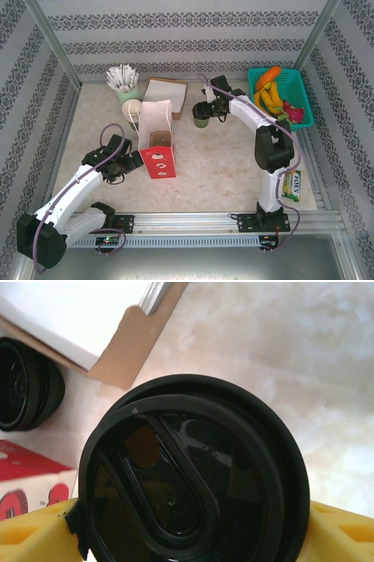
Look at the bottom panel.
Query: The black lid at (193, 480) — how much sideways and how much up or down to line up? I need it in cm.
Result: right 0.1 centimetres; up 2.5 centimetres
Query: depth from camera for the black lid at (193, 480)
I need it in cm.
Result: 7.3 centimetres
